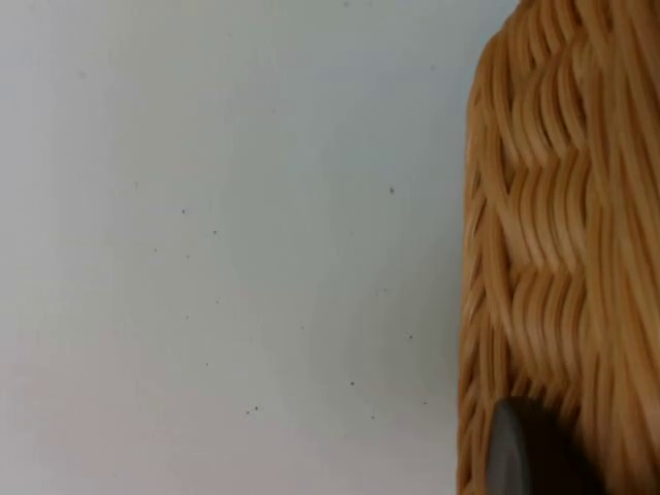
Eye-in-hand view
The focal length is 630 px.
**Question:** the camera and the outer wall @ (561, 236) more than 0.2m apart?
**Answer:** no

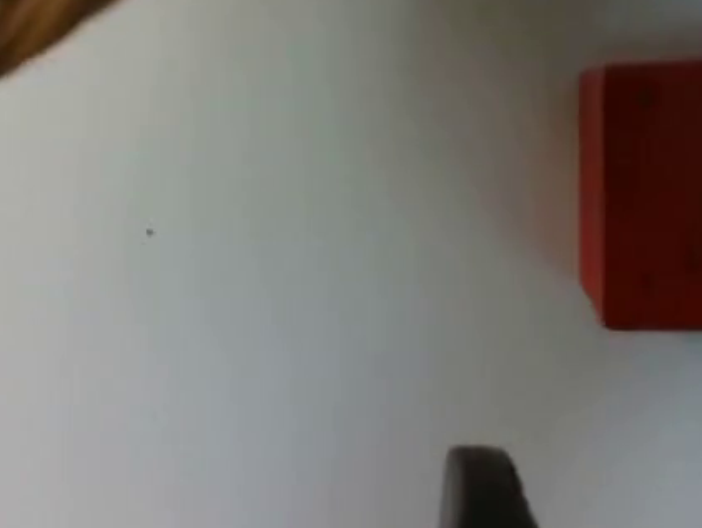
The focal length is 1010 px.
**Question:** the camera and pixel (285, 37) more than 0.1m apart?
**Answer:** yes

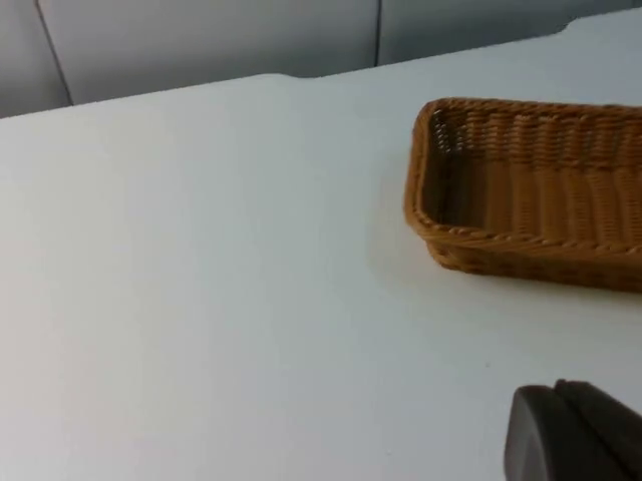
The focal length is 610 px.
**Question:** the camera and the basket @ (501, 237) more than 0.26m apart?
**Answer:** yes

